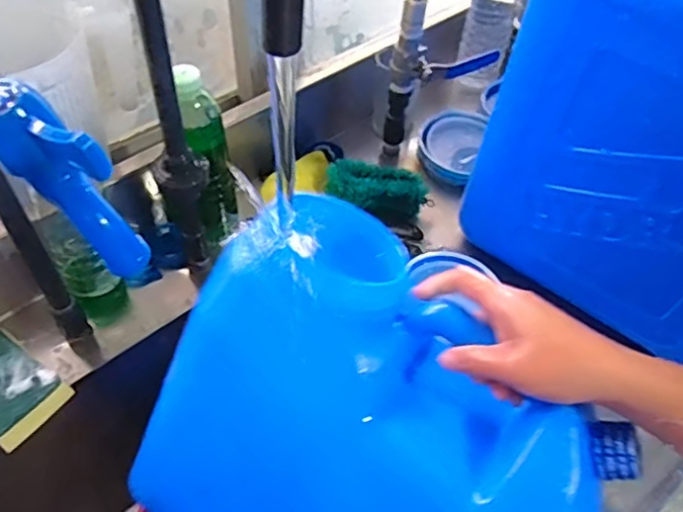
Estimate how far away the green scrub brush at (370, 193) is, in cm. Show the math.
Edges: (328, 167), (424, 204)
Physical span parallel to the image plane ≈ 12.8 cm
Span in the image = sqrt((424 - 328)^2 + (204 - 167)^2) = 103 px
Focal length ≈ 590 px
Distance = focal length * physical span / span in the image = 590 * 12.8 / 103 = 73.3 cm
